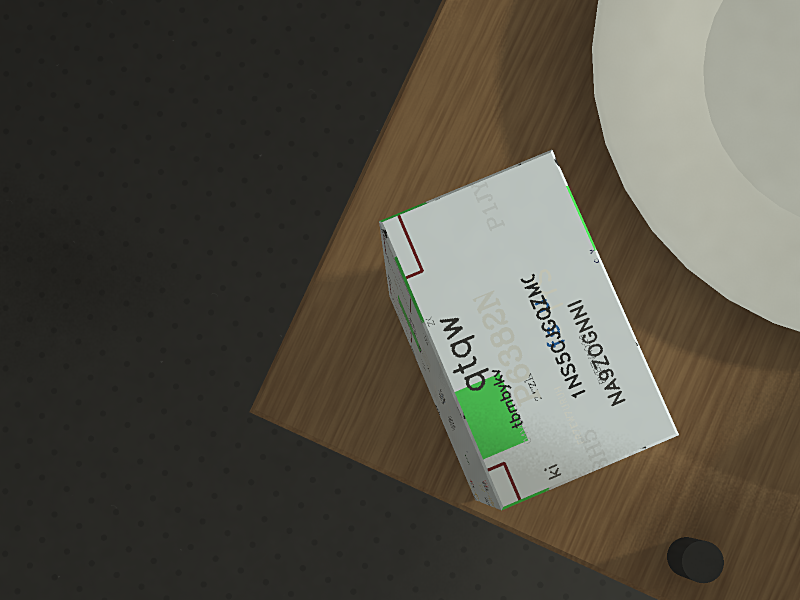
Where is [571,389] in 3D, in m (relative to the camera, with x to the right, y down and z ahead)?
(0.050, 0.026, 0.386)

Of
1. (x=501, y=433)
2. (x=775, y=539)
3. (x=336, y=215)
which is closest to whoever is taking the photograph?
(x=501, y=433)

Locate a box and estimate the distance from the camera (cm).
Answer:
[520, 334], 38.8 cm

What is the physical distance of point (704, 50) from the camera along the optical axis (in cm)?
56.7

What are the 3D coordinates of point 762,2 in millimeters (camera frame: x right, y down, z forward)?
(155, -127, 570)

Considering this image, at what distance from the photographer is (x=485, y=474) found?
0.388m

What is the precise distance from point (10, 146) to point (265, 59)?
27.6cm

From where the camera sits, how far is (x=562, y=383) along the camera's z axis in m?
0.386

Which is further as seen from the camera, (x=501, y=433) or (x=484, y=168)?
(x=484, y=168)

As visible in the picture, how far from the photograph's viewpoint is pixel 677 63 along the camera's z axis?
0.562 meters

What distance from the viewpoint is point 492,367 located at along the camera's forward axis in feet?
1.269

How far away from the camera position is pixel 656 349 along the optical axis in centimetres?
55.5

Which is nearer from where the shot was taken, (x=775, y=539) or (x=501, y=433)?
(x=501, y=433)

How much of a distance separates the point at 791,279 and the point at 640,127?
3.43 inches

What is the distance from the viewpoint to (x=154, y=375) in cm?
133.7

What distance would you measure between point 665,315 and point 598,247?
40 millimetres

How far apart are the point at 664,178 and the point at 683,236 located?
2.6 centimetres

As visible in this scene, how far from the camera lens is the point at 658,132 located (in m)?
0.553
